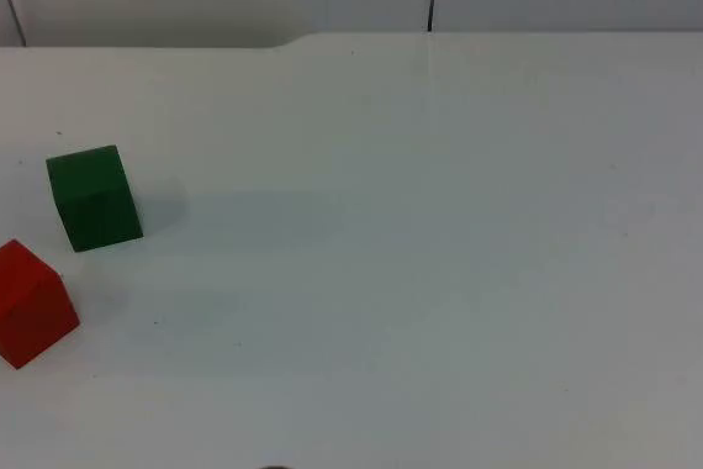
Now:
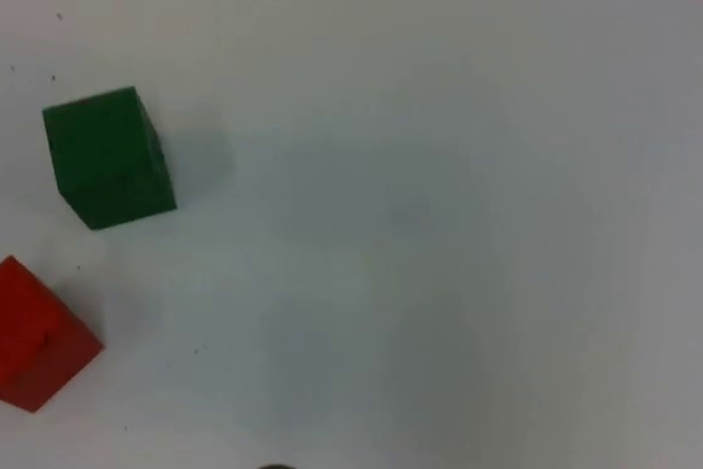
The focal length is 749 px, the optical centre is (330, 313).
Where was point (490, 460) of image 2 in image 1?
[395, 384]
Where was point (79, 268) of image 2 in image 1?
[63, 277]
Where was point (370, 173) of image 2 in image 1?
[294, 212]
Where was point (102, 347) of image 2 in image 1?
[79, 323]
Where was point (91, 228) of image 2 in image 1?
[76, 251]
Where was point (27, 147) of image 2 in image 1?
[28, 206]
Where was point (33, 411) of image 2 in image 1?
[17, 367]
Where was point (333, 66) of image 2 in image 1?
[265, 153]
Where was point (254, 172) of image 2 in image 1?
[205, 214]
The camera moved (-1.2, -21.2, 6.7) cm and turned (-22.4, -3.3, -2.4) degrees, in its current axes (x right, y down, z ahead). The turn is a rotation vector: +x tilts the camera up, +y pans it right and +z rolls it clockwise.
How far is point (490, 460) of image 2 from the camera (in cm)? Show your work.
Same point in image 1: (395, 384)
Lens distortion: small
With the camera's turn undone = (395, 384) rotated by (22.4, 3.3, 2.4) degrees = (446, 88)
Parallax in y = 88 - 460 = -372 px
Pixels from centre = 88 - 313 = -225 px
Depth = (focal length * move down - pixels from centre * move ahead) / parallax = (749 * (-21.2) - (-225) * 6.7) / (-372) = (-15878.8 - (-1507.5)) / (-372) = -14371.3 / (-372) = 38.6 cm
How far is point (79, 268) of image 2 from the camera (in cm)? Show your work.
Same point in image 1: (63, 277)
Lens distortion: small
With the camera's turn undone = (63, 277) rotated by (22.4, 3.3, 2.4) degrees = (94, -47)
Parallax in y = -47 - 268 = -315 px
Pixels from centre = -47 - 313 = -360 px
Depth = (focal length * move down - pixels from centre * move ahead) / parallax = (749 * (-21.2) - (-360) * 6.7) / (-315) = (-15878.8 - (-2412)) / (-315) = -13466.8 / (-315) = 42.8 cm
